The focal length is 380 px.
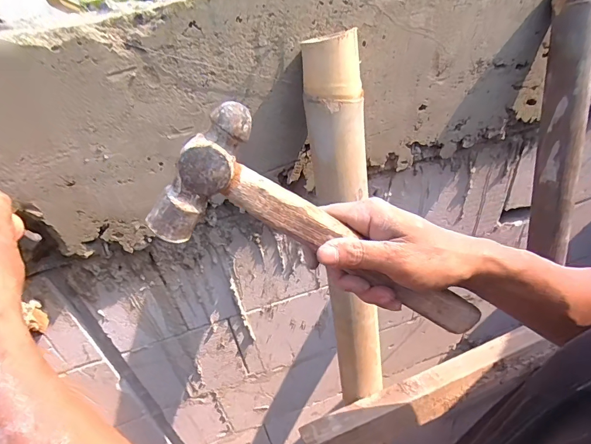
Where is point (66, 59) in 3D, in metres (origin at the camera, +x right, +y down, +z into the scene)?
(-0.210, -0.149, 0.349)

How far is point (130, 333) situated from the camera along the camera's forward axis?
1.937 feet

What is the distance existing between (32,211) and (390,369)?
0.82m

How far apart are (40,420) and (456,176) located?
0.58 metres

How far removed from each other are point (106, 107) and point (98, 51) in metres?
0.05

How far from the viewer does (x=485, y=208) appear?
0.67 meters

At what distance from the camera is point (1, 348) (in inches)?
9.51

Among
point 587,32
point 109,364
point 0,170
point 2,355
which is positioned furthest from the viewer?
point 109,364

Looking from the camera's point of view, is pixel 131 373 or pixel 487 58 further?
pixel 131 373

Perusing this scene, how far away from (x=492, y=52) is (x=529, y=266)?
301mm

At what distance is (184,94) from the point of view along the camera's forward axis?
0.40 meters

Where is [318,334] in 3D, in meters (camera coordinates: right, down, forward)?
(0.044, 0.218, 0.740)

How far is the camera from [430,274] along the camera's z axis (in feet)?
0.94

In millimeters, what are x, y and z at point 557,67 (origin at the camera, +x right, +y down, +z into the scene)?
(328, -193, 476)

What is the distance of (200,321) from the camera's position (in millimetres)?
628

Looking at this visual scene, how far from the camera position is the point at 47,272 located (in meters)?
0.49

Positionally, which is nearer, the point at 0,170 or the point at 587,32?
the point at 0,170

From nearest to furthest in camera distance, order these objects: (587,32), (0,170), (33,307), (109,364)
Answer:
(0,170), (587,32), (33,307), (109,364)

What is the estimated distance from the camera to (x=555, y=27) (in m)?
0.46

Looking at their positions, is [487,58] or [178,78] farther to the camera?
[487,58]

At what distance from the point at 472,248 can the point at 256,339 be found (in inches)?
19.15

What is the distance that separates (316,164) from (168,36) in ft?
0.64

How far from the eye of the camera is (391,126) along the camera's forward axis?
49.2 cm
